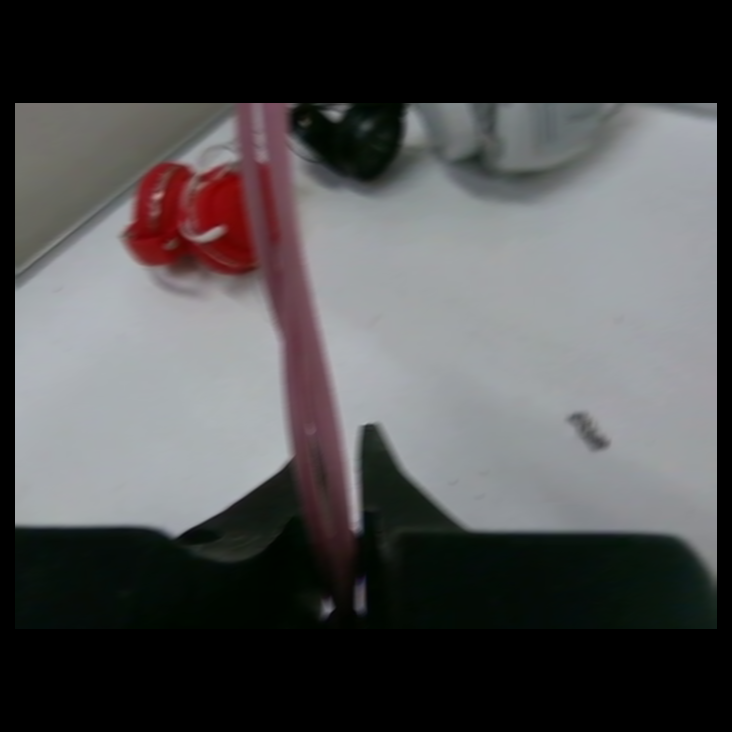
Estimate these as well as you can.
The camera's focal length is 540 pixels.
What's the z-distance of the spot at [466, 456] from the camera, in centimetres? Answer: 33.4
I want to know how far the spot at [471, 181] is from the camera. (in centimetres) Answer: 47.8
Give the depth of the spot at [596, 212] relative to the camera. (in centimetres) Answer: 42.1
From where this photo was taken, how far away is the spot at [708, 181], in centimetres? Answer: 41.0
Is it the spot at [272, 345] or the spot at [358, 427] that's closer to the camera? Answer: spot at [358, 427]
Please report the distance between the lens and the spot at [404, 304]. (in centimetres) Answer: 41.7
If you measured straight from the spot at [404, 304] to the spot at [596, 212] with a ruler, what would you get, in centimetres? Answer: 16.8
